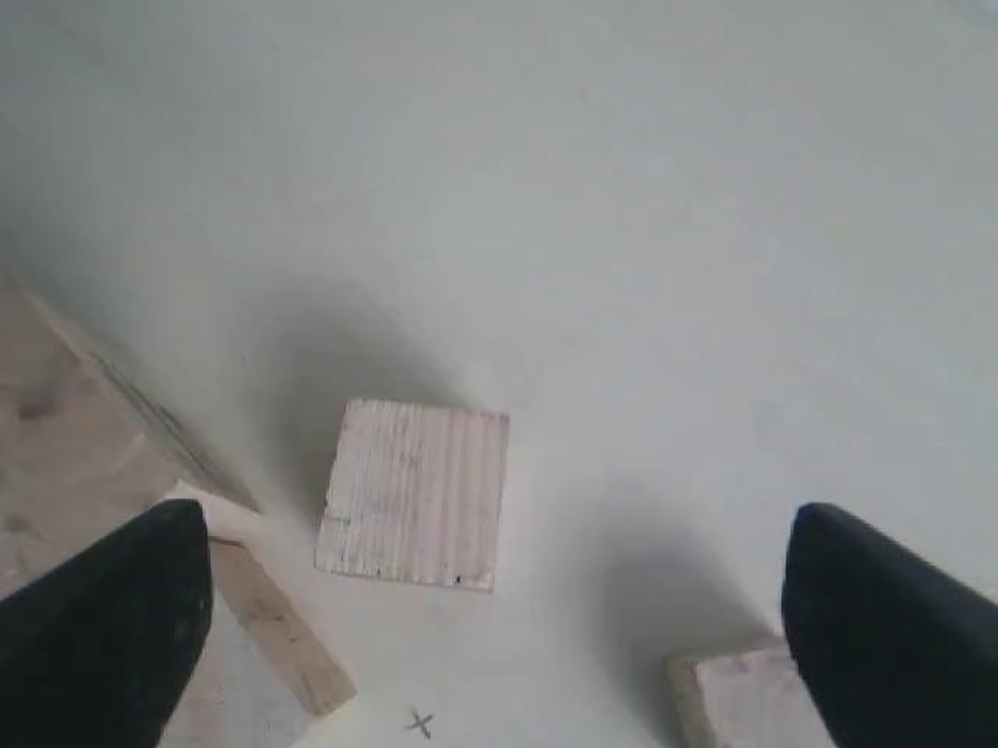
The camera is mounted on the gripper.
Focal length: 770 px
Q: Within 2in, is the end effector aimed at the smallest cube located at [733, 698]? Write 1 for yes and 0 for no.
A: 0
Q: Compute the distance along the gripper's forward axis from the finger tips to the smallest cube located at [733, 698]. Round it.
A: 6cm.
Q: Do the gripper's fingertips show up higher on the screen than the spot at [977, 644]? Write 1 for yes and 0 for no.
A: 1.
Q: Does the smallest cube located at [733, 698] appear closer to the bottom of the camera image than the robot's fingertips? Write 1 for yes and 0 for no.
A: 1.
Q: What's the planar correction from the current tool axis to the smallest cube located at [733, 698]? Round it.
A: Right by 7cm, down by 9cm.
